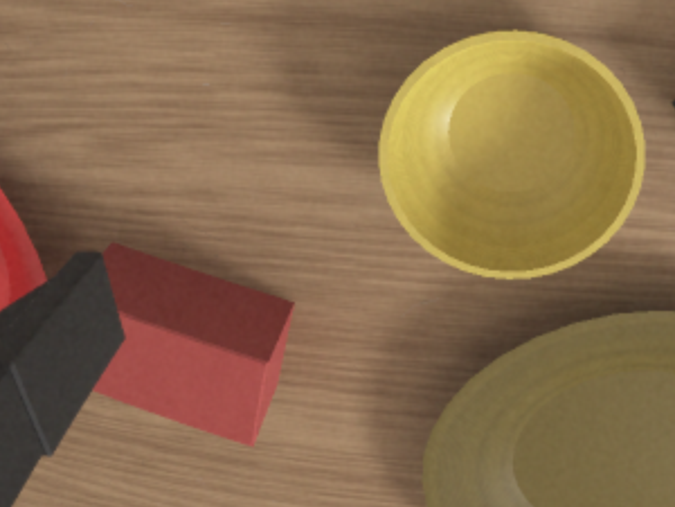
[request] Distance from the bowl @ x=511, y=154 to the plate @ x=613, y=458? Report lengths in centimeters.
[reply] 16.4
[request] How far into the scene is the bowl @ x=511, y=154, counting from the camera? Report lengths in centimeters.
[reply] 26.7
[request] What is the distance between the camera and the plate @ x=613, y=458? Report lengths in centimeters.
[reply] 33.0
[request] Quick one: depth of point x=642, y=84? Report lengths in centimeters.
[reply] 24.7
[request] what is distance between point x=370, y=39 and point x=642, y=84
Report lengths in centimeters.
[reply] 10.1
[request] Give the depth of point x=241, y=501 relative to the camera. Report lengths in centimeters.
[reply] 39.9
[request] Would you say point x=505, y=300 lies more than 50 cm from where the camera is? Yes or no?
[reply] No
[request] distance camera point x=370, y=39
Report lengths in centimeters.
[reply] 26.1
